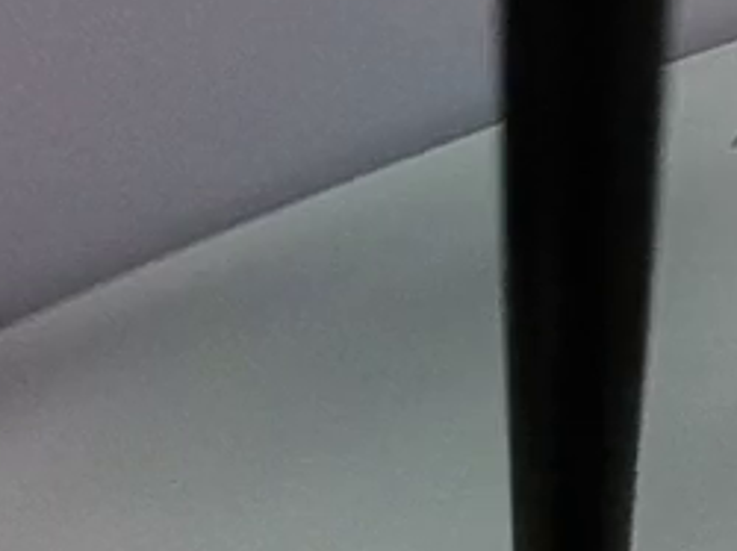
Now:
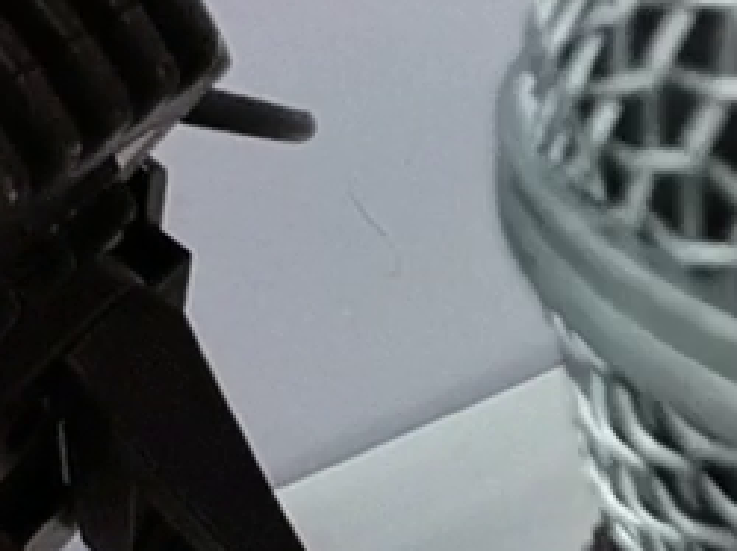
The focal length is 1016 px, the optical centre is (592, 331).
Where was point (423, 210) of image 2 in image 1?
out of view
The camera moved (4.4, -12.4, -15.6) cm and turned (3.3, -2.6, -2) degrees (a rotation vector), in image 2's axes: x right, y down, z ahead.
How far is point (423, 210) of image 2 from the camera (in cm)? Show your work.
Match in image 1: out of view, so can't triangulate
Depth: about 59.2 cm
